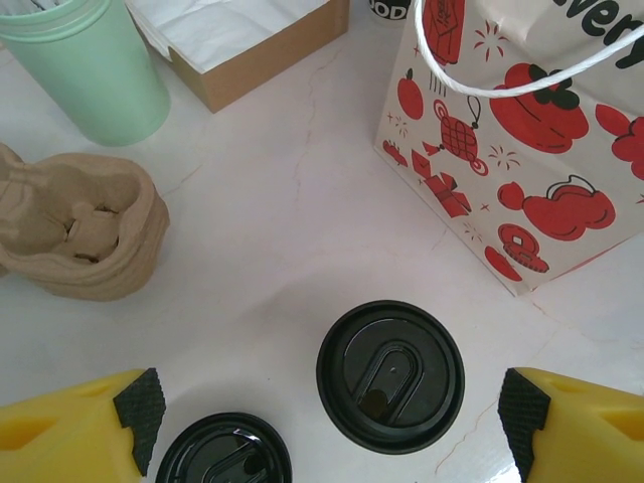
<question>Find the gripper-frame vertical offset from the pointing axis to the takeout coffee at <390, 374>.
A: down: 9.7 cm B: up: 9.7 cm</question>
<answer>A: down: 9.7 cm</answer>
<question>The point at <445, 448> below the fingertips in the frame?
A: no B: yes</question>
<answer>B: yes</answer>
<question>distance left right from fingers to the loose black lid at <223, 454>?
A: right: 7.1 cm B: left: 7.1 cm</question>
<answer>B: left: 7.1 cm</answer>
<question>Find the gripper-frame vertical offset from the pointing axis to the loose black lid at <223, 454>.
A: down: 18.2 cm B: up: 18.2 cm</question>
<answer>A: down: 18.2 cm</answer>
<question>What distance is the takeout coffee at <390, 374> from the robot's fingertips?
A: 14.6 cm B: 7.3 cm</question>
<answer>A: 14.6 cm</answer>
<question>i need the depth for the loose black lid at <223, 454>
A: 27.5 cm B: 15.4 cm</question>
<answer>A: 27.5 cm</answer>
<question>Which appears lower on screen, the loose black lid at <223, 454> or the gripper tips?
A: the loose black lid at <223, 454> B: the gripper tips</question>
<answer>A: the loose black lid at <223, 454></answer>
